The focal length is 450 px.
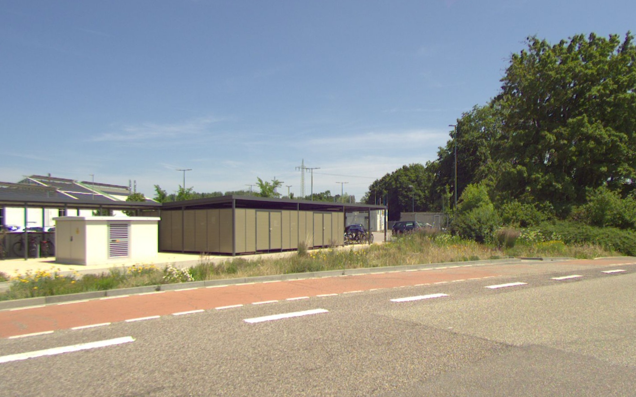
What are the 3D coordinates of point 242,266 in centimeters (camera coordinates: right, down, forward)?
(-228, 200, 1358)

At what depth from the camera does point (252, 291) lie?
911cm

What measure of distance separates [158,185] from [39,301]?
48.9 m

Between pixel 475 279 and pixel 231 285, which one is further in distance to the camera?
pixel 475 279

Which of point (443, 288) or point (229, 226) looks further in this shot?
point (229, 226)

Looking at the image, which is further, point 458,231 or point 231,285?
point 458,231

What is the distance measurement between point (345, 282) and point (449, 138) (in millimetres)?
45681

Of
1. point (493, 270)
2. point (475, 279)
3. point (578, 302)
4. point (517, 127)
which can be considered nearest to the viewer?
point (578, 302)

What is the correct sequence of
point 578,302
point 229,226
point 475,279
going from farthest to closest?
point 229,226 > point 475,279 > point 578,302

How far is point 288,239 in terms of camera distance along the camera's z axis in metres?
24.7

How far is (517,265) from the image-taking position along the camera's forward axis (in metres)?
14.9

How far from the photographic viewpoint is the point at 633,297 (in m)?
8.49

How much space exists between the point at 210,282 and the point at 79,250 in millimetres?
9719

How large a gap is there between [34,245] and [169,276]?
45.7 feet

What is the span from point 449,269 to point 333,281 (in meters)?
4.67

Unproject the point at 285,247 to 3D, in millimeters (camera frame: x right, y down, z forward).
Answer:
(-1757, 2591, 24526)

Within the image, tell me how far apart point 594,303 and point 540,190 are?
20.6 meters

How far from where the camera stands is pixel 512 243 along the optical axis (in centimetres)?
2067

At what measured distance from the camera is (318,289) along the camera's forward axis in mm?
9346

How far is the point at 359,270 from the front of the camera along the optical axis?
12.8m

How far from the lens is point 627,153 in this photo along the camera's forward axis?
89.0 feet

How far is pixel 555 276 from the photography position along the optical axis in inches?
462

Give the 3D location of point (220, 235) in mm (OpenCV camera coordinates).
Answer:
(-4755, 1744, 22068)
